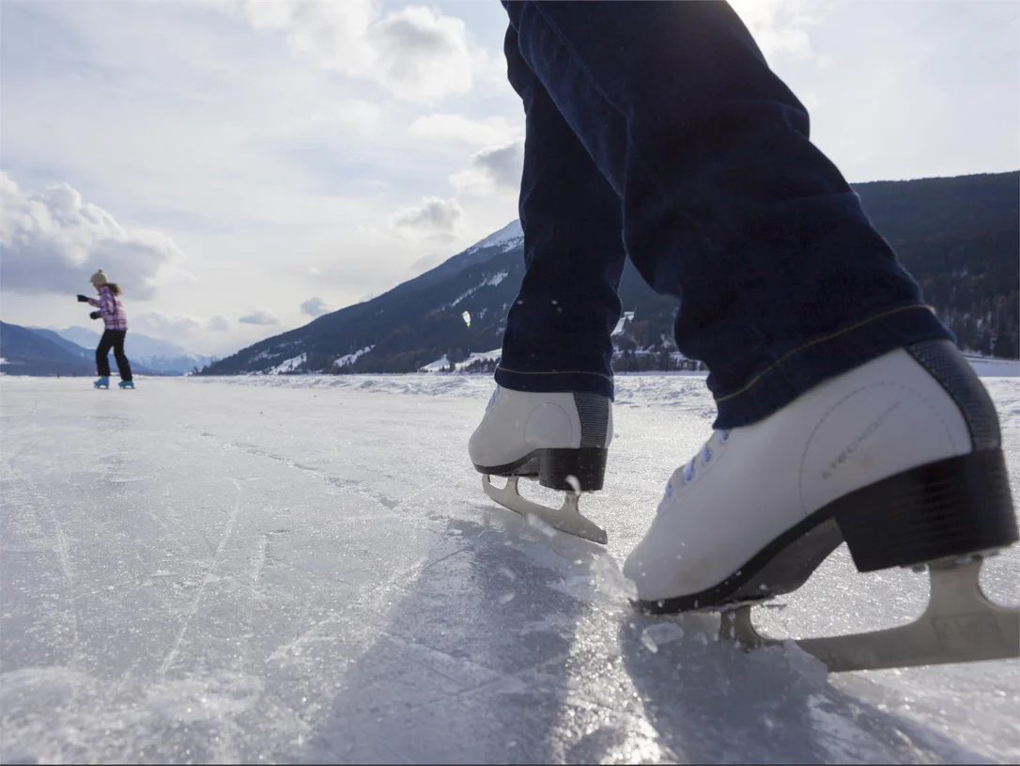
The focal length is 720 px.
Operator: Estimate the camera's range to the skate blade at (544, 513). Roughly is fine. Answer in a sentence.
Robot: The distance between the lens and the skate blade at (544, 513) is 42 inches.
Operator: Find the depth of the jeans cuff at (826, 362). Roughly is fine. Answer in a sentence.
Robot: The depth at the jeans cuff at (826, 362) is 25 inches.
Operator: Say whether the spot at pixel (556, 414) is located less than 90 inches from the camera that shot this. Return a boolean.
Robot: true
